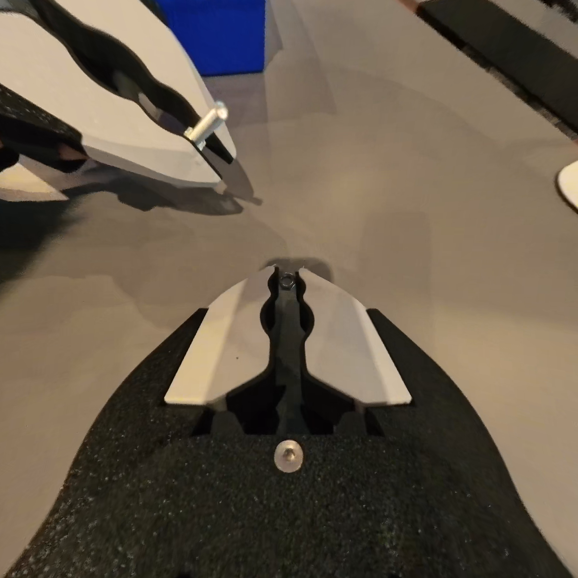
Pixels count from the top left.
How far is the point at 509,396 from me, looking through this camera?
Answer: 143 millimetres
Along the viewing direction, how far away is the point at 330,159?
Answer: 207 millimetres
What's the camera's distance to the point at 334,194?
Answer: 194 millimetres
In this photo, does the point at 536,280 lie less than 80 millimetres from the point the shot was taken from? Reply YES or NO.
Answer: NO
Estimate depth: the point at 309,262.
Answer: 171 millimetres
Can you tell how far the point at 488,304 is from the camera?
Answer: 164 millimetres
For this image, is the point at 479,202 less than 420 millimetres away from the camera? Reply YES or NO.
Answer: YES
